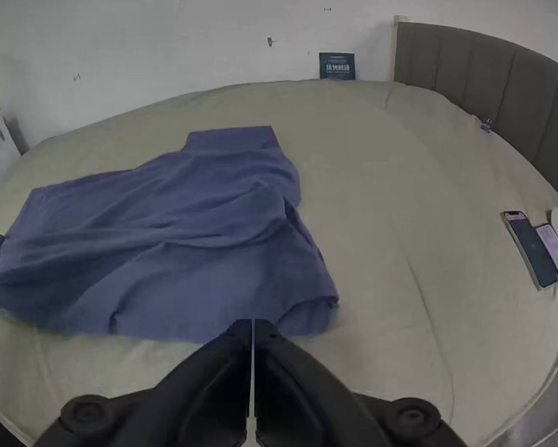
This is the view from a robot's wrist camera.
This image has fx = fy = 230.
pixel (170, 337) z distance from camera = 6.4 inches.
farthest of pixel (169, 31) and pixel (317, 54) = Pixel (317, 54).
closest between pixel (300, 341) and pixel (448, 212) = Pixel (300, 341).
